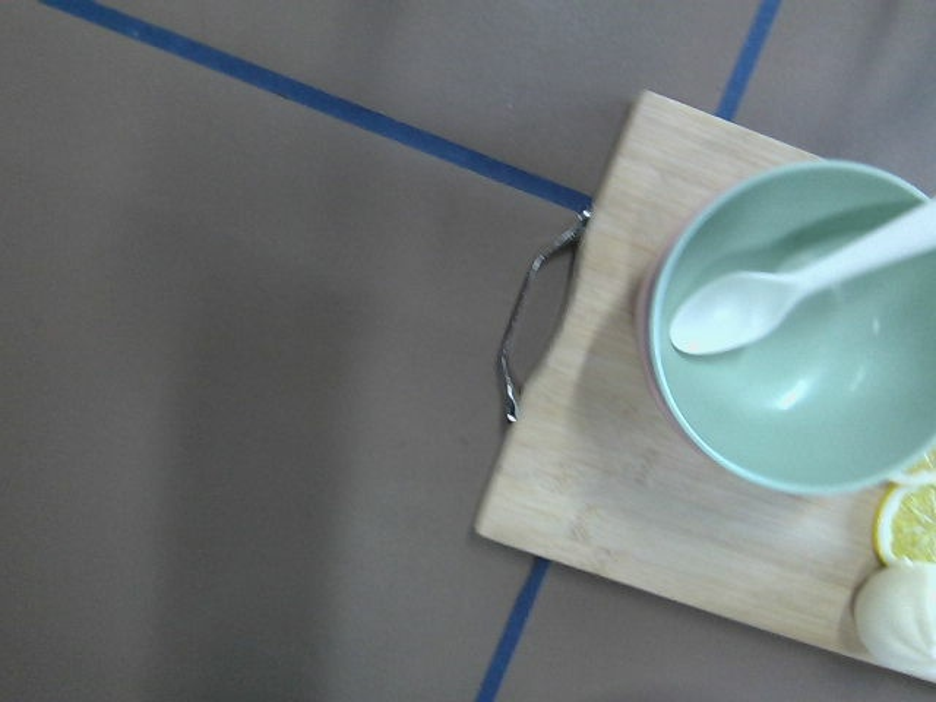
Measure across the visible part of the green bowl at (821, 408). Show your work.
True size ~ 13.2 cm
Edge pixels: (790, 165), (790, 492)
Size in the image = 492 - 165 = 327 px
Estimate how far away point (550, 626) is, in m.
0.362
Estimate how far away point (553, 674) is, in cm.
36.5
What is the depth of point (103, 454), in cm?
34.3
